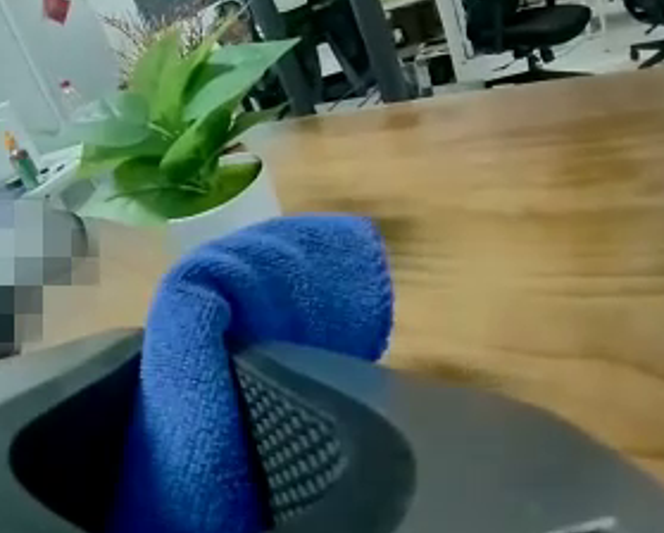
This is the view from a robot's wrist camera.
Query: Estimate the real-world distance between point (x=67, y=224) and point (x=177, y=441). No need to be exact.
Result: approx. 0.09 m
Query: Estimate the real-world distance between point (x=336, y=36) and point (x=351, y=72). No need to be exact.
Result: approx. 0.18 m
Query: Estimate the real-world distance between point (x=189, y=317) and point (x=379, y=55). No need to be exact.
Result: approx. 0.64 m
